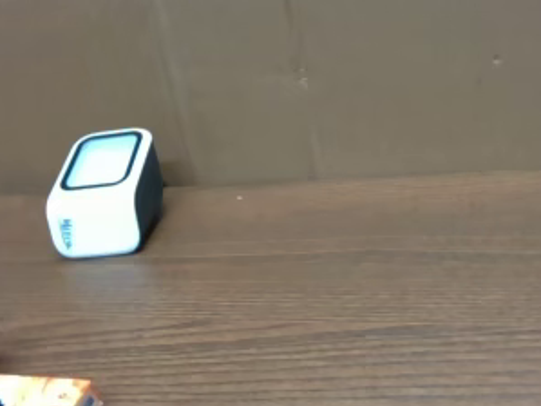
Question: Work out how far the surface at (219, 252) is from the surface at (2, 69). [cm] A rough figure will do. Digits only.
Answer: 39

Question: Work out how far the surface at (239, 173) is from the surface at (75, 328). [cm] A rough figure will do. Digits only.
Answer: 28

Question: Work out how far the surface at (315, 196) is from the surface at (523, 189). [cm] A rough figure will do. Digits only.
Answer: 20

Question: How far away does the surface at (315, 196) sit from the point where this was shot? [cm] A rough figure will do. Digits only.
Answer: 61

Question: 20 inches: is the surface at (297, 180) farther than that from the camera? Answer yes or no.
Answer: yes

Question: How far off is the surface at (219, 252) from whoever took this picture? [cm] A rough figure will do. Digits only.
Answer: 54

